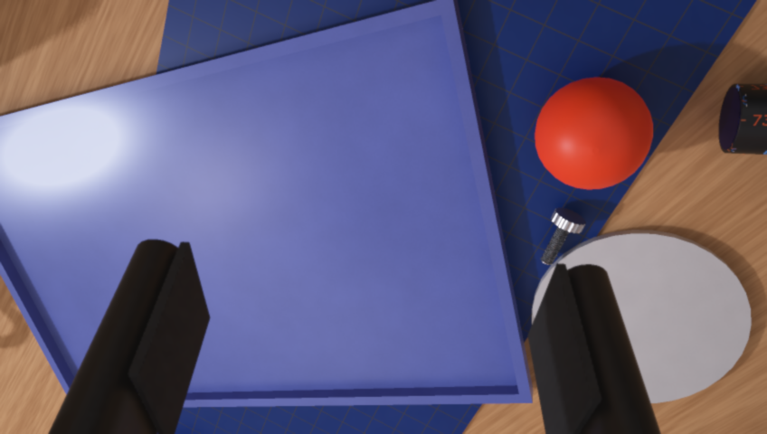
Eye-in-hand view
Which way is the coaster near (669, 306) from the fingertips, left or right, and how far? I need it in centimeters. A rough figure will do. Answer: 13cm to the right.
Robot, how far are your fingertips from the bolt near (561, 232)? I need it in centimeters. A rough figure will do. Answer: 16cm.
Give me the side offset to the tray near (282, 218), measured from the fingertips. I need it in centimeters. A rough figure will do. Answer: 6cm to the left.
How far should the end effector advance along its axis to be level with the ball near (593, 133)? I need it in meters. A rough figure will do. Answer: 0.10m.
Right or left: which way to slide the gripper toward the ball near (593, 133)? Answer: Right.
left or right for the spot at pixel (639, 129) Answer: Right.
